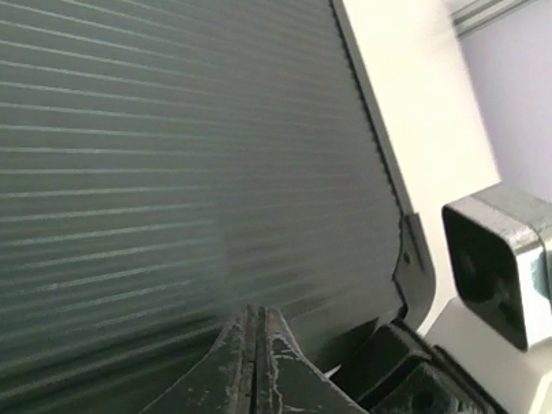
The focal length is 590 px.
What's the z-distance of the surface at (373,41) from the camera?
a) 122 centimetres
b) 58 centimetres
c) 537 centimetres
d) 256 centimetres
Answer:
b) 58 centimetres
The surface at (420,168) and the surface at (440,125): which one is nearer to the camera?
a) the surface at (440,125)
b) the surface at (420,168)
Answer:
b) the surface at (420,168)
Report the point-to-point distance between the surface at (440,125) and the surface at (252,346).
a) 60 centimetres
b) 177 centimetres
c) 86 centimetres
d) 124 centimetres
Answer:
a) 60 centimetres
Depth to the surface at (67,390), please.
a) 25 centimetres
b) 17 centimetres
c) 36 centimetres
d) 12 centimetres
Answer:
d) 12 centimetres
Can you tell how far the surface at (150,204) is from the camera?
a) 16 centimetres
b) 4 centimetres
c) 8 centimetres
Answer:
a) 16 centimetres
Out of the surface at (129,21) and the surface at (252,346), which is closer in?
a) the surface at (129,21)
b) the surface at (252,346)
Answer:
b) the surface at (252,346)
